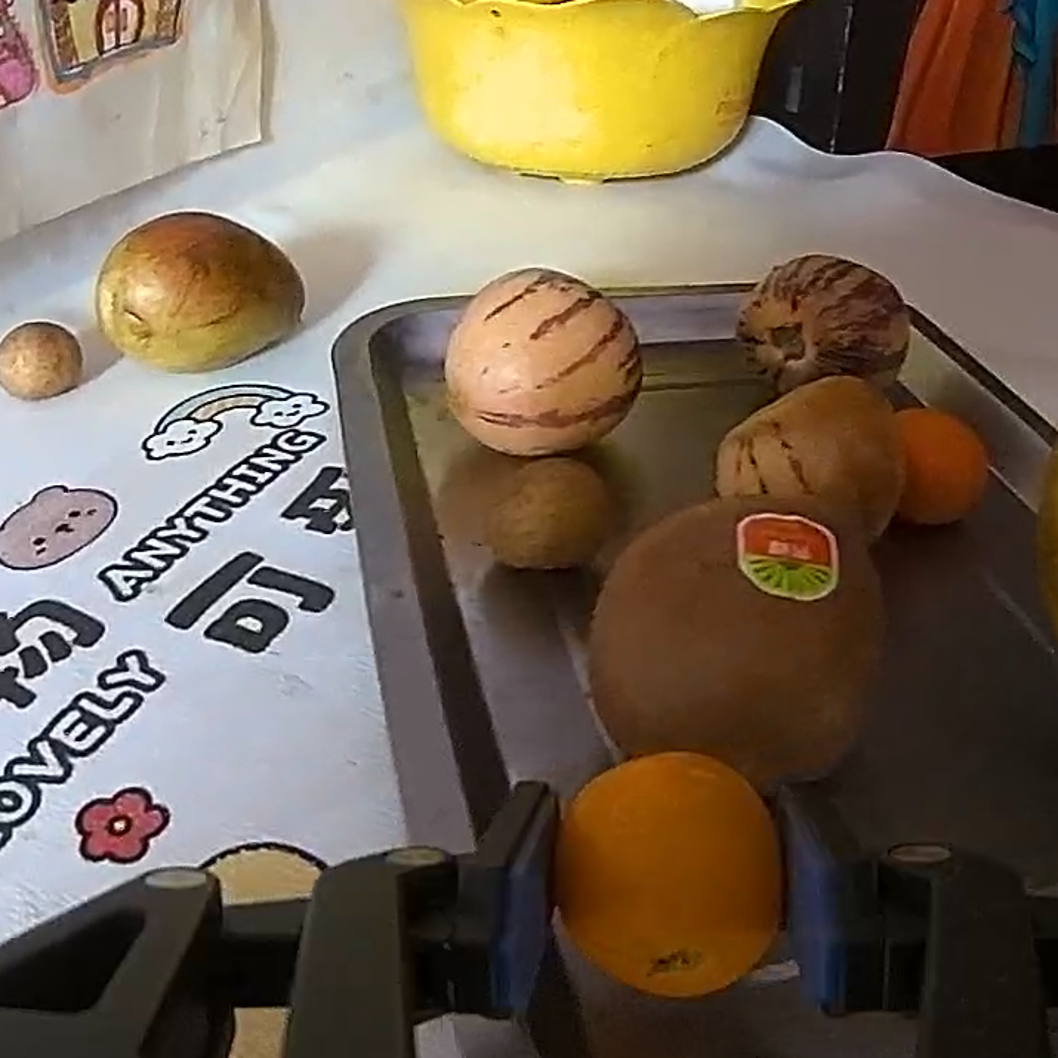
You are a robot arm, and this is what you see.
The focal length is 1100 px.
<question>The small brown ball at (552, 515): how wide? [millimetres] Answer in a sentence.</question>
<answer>The small brown ball at (552, 515) has a width of 29 millimetres.</answer>
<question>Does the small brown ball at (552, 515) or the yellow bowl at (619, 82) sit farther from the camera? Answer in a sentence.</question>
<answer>Comparing the small brown ball at (552, 515) with the yellow bowl at (619, 82), the object at greater depth is the yellow bowl.</answer>
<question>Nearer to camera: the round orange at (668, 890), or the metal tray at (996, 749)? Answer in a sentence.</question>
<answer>Of the round orange at (668, 890) and the metal tray at (996, 749), the shallower in depth is the round orange.</answer>
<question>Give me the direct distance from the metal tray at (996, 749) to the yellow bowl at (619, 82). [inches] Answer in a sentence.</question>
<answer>distance from the metal tray at (996, 749) to the yellow bowl at (619, 82) is roughly 13.9 inches</answer>
